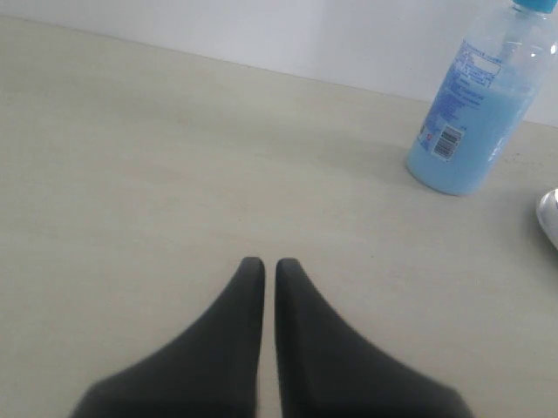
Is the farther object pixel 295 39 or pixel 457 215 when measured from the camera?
pixel 295 39

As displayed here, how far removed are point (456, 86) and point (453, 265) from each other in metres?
0.180

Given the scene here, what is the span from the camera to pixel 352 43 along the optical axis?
640 mm

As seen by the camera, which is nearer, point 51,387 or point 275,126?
point 51,387

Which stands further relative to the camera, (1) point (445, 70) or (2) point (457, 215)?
(1) point (445, 70)

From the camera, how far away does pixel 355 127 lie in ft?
1.888

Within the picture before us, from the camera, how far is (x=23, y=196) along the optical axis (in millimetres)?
358

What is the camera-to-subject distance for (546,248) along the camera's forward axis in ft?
1.455

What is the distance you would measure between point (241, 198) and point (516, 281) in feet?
0.861

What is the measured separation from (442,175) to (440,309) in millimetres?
177

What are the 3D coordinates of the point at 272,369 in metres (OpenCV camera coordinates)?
(-0.003, 0.116, 0.279)

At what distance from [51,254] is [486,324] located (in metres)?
0.338

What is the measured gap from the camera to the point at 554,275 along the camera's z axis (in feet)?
1.350

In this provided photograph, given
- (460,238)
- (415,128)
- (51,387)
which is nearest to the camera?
(51,387)

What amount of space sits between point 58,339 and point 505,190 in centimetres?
49.0

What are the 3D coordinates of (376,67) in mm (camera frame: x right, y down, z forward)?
(151, -187, 659)

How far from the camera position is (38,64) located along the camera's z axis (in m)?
0.542

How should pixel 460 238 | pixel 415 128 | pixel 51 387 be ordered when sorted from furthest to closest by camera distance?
pixel 415 128
pixel 460 238
pixel 51 387

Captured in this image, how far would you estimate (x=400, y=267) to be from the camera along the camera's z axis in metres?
0.378

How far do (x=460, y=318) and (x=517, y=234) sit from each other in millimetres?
159

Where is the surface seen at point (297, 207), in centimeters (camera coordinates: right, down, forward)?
(2.0, 1.7, 41.6)

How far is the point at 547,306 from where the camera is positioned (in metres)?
0.375

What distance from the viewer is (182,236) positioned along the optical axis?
356mm
